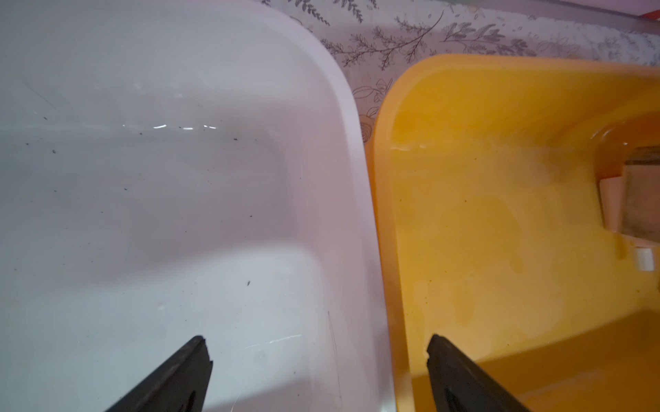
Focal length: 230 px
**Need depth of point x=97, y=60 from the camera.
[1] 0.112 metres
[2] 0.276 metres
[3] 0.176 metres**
1

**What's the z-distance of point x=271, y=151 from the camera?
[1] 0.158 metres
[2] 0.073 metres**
1

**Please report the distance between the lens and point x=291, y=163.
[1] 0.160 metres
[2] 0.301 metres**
1

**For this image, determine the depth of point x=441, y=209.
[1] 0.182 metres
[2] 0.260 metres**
1

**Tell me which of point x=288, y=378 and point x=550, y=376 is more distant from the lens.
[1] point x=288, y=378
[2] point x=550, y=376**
2

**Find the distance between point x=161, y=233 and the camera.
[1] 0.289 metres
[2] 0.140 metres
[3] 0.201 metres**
2

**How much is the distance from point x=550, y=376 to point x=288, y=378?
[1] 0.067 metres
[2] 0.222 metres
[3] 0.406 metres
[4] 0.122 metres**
2

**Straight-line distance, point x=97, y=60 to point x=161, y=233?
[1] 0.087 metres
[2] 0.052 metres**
1

